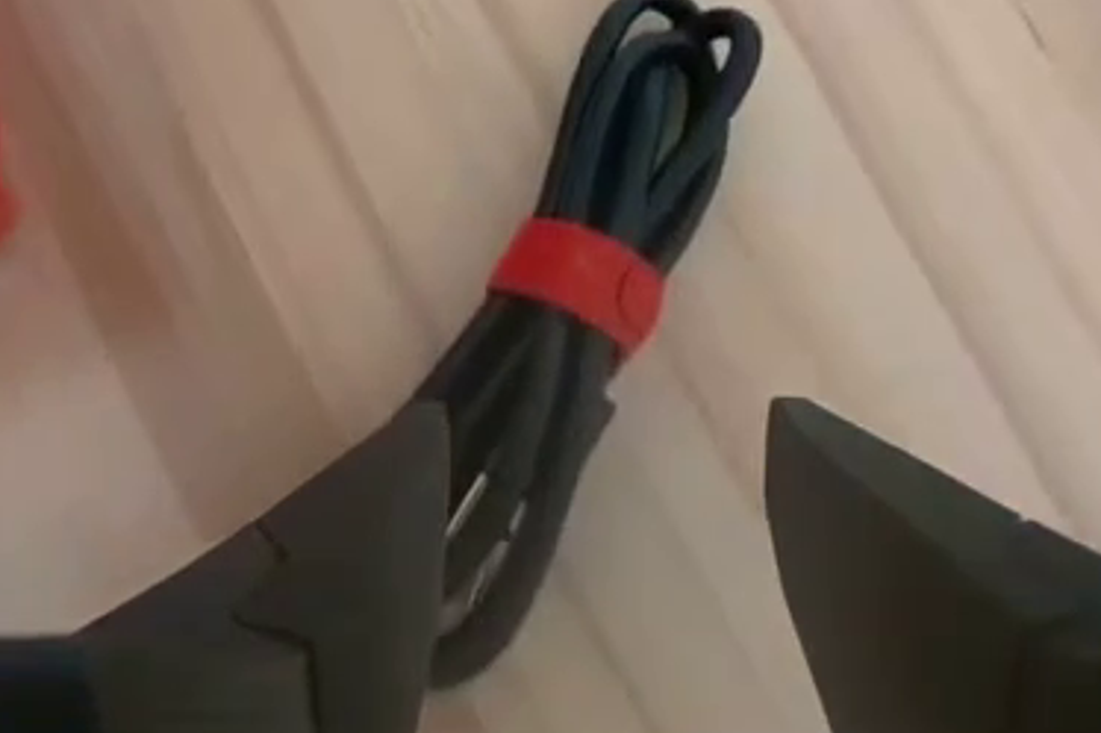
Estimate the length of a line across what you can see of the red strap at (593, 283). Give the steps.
True size ≈ 2.5 cm
Endpoints: (514, 244), (657, 315)
Size in pixels = √((657 − 514)² + (315 − 244)²) = 160 px
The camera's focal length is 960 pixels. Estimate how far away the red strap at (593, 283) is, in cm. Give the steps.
Depth = focal length × true size / size in pixels = 960 × 2.5 / 160 = 15.0 cm
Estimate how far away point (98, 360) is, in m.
0.162
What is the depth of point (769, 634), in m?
0.172
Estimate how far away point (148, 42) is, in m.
0.174
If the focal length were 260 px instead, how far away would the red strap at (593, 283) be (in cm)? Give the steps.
Depth = focal length × true size / size in pixels = 260 × 2.5 / 160 = 4.1 cm
